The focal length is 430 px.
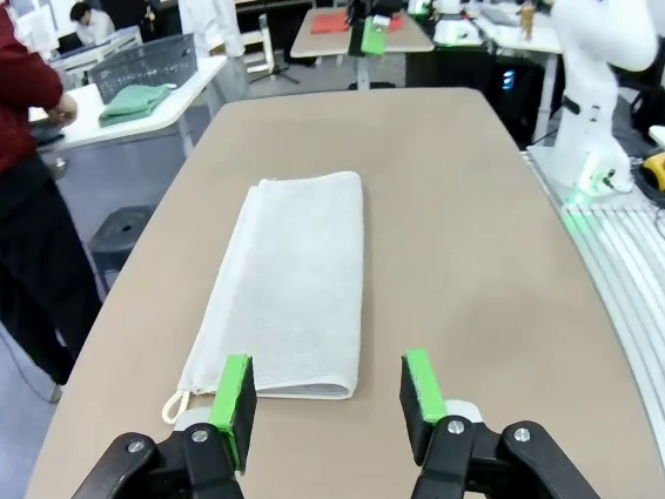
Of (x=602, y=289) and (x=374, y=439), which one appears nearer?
(x=374, y=439)

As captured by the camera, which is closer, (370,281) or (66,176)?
(370,281)

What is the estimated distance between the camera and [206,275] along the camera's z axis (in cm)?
50.6

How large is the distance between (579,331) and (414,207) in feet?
0.904

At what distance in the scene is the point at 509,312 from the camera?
42.0 centimetres

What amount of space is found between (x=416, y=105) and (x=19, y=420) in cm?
176.8

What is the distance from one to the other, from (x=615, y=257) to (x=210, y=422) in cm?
77.7

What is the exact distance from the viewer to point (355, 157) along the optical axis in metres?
0.689

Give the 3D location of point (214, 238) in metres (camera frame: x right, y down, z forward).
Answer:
(-0.158, -0.015, 0.558)

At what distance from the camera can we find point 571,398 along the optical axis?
1.095 feet

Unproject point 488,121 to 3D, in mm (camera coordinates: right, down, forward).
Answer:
(304, -251, 771)

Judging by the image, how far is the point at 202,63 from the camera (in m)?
1.311

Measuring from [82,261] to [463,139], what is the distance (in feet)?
2.922

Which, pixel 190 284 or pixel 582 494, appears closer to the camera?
pixel 582 494

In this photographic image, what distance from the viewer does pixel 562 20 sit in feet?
2.102

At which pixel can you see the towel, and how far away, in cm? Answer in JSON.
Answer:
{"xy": [289, 282], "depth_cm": 48.1}

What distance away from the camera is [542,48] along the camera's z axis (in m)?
1.554

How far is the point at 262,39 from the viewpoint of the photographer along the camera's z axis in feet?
11.944
